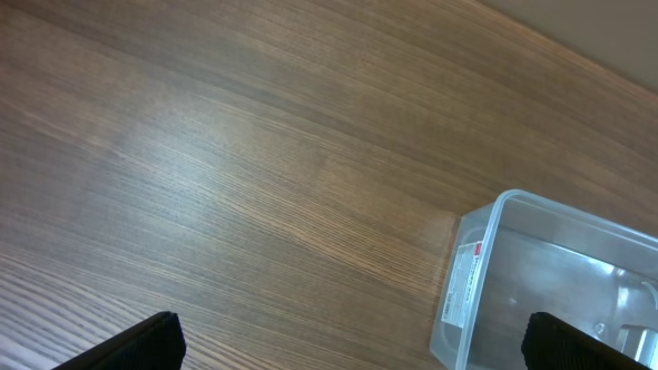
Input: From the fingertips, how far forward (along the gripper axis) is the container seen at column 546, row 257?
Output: 0.287 m
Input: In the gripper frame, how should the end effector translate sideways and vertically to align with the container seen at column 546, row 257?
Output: right by 0.225 m, down by 0.177 m
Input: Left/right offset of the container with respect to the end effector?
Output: right by 0.225 m
